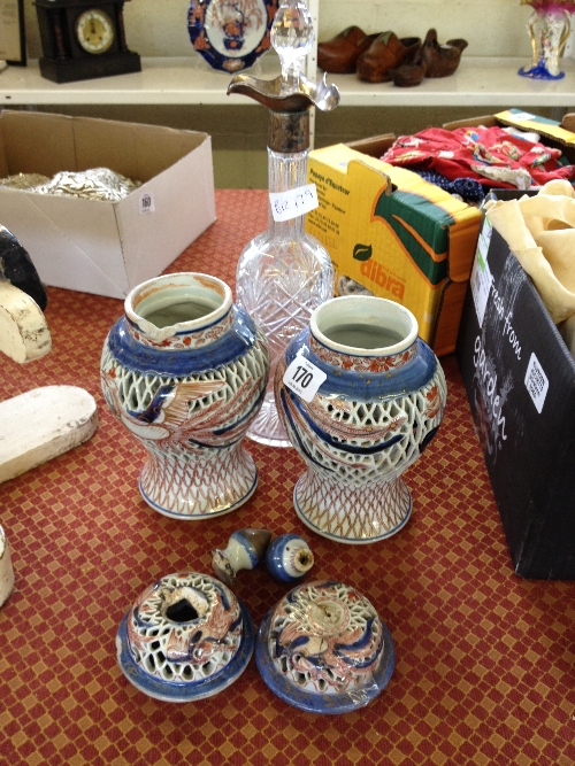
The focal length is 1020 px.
the vase flared foot at column 199, row 486 tip-to-tip length: 4in
the blue and white ceramic vase at column 360, row 415 tip-to-tip length: 8in
width (the ceramic vase lid at column 185, row 639): 4in
